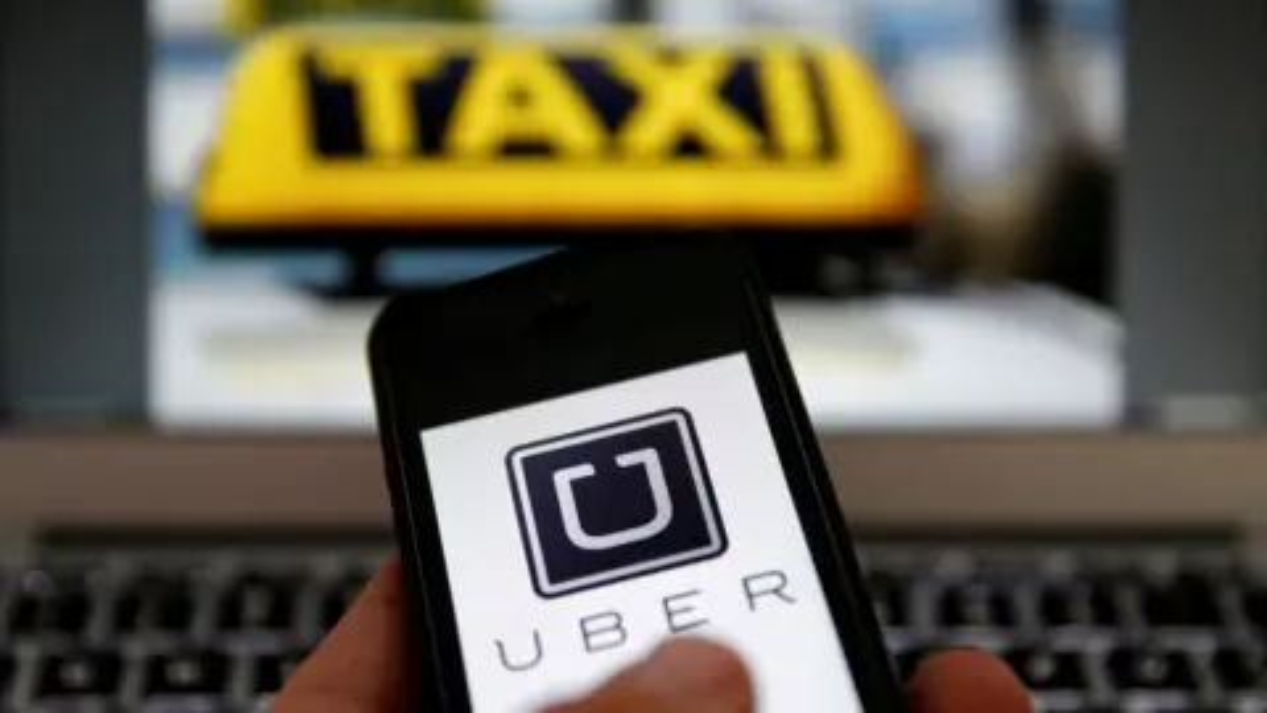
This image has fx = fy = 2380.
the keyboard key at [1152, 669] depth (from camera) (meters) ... 0.44
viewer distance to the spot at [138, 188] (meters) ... 0.51
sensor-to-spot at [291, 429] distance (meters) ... 0.50
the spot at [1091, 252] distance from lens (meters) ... 0.51
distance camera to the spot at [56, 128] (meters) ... 0.51
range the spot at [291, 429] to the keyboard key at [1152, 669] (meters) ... 0.18
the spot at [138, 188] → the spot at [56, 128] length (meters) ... 0.02
